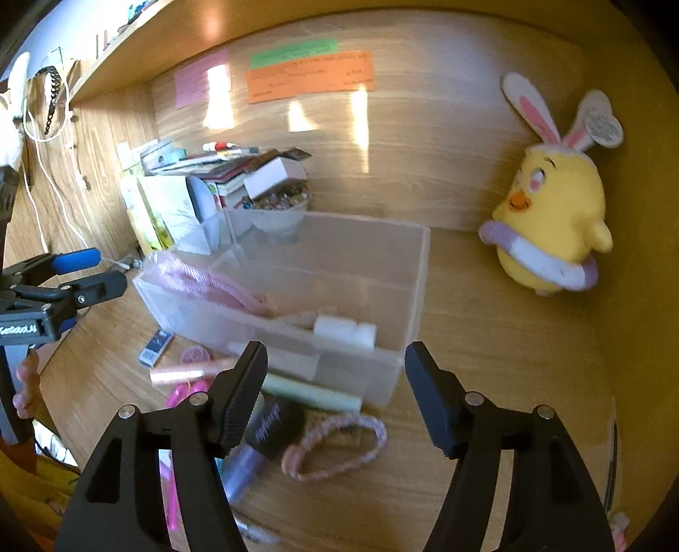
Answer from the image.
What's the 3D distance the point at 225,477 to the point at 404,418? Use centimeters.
13.5 centimeters
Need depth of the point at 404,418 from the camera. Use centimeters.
17.2 centimeters
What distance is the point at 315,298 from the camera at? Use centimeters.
28.4 centimeters
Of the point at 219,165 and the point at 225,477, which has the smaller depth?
the point at 225,477
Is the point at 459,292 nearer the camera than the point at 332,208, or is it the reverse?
the point at 459,292
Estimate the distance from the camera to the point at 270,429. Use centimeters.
15.1 centimeters
